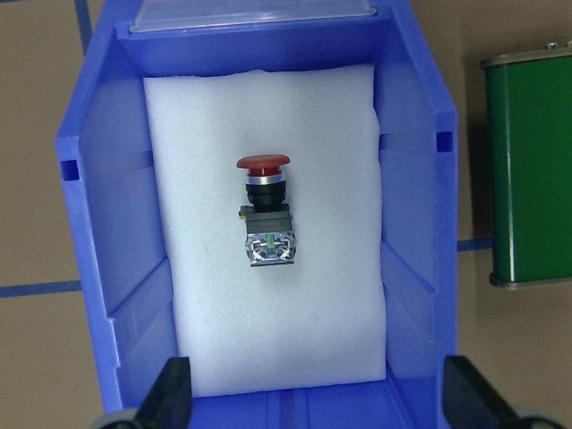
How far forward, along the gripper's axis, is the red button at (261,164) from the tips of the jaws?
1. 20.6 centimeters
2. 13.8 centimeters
2
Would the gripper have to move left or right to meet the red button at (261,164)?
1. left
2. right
1
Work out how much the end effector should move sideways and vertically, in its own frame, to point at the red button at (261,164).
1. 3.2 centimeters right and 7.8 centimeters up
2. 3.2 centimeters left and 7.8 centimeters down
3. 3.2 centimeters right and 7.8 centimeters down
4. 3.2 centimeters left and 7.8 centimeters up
4
